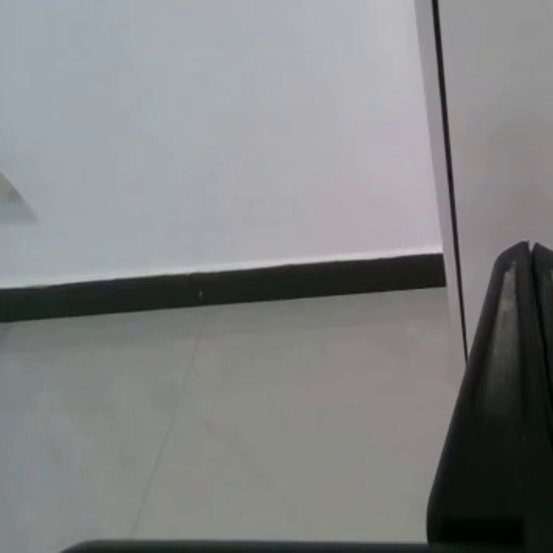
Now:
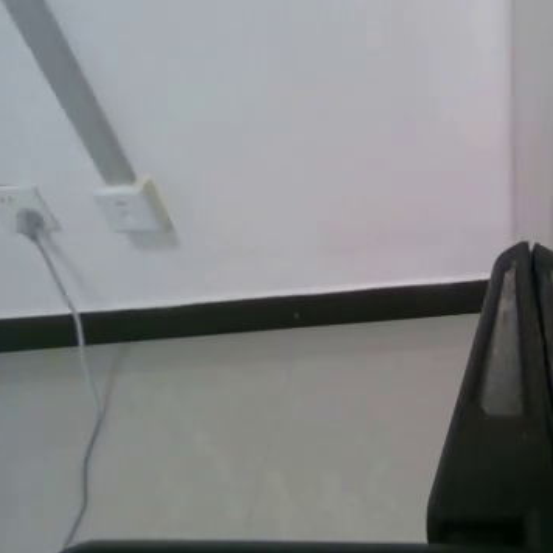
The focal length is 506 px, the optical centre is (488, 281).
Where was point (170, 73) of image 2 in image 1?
out of view
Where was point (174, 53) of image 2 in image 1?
out of view
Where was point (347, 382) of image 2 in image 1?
[248, 375]
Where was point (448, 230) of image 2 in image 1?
[358, 201]
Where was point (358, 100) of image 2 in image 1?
[217, 41]
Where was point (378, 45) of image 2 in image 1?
out of view
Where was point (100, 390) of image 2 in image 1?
out of view
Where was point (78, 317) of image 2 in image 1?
out of view
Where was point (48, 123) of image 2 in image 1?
out of view
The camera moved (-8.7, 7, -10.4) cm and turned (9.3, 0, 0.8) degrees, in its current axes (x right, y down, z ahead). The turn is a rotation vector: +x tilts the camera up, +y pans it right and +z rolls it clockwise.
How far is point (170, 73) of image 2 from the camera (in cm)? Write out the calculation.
Match in image 1: out of view, so can't triangulate
Depth by eye ≈ 51.2 cm
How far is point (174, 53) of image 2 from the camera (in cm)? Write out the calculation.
Match in image 1: out of view, so can't triangulate
Depth by eye ≈ 50.3 cm
